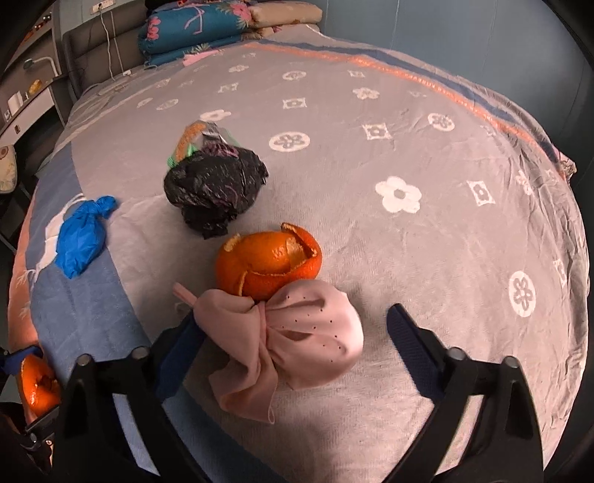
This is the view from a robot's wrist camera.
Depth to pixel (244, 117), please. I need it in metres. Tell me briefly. Somewhere near 0.276 metres.
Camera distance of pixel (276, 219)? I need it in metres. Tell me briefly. Looks like 0.175 metres.
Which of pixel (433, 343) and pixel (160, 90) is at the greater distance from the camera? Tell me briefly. It's pixel (160, 90).
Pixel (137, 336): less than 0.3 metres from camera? yes
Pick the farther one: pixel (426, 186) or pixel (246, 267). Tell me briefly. Farther: pixel (426, 186)
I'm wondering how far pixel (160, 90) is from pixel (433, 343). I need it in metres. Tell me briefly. Close to 0.693 metres.
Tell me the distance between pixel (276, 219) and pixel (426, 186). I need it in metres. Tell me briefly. 0.149 metres
